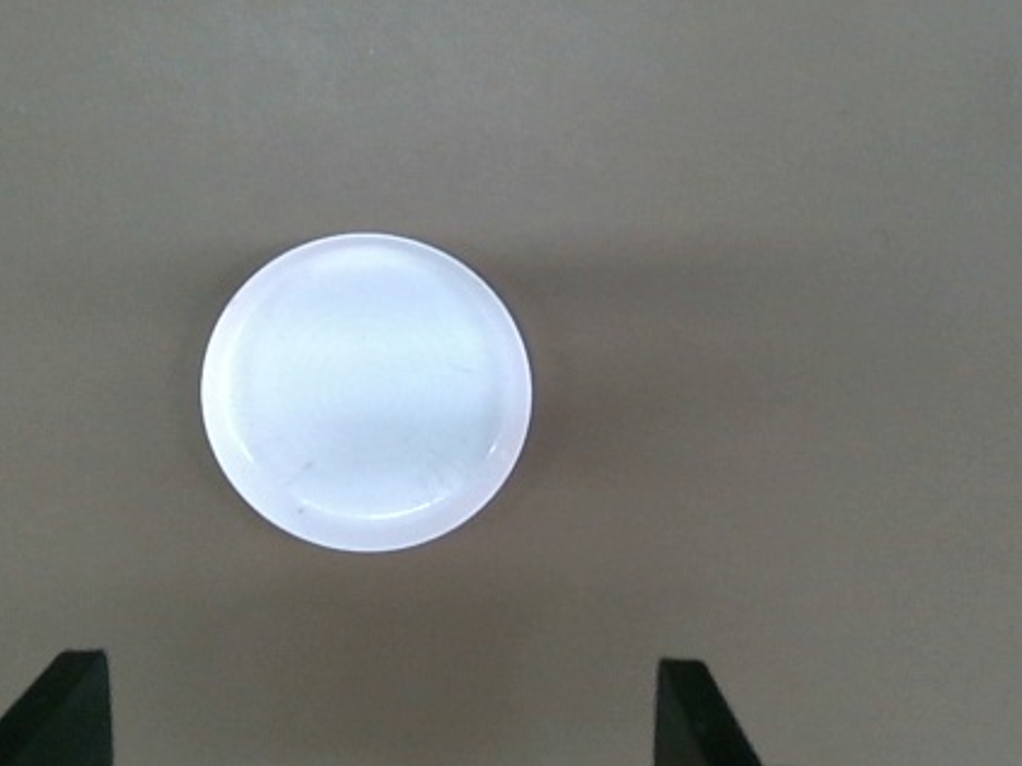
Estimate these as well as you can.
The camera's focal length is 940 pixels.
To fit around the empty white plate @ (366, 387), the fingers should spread 0.187 m.
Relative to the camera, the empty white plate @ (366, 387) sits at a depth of 0.540 m.
